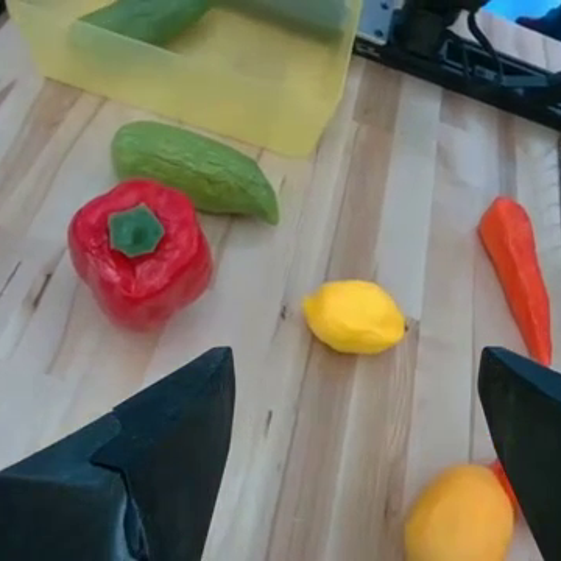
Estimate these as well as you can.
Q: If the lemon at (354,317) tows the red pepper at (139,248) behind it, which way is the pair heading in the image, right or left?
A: Right
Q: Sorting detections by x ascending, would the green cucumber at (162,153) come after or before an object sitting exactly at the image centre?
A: Before
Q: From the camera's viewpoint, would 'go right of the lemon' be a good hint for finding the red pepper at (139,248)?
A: No
